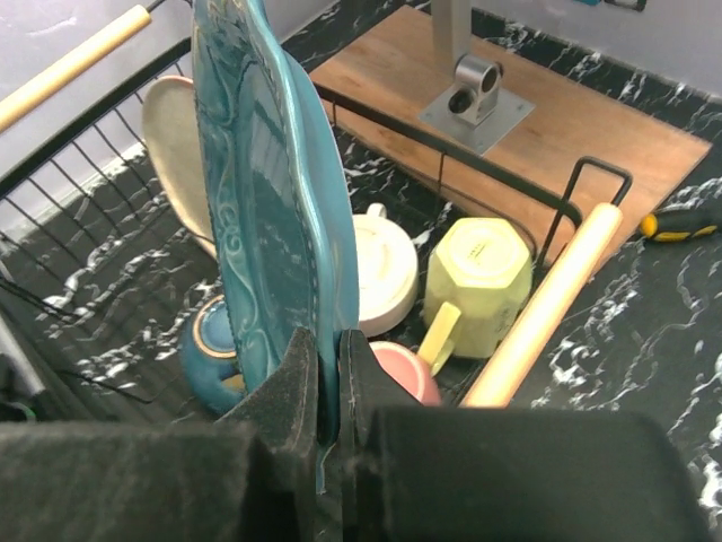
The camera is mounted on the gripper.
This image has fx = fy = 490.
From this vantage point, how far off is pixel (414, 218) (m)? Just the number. 0.537
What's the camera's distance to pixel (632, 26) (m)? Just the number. 0.584
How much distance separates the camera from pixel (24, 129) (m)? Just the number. 0.593
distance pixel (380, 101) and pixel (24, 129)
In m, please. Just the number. 0.450
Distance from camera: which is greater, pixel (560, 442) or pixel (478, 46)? pixel (478, 46)
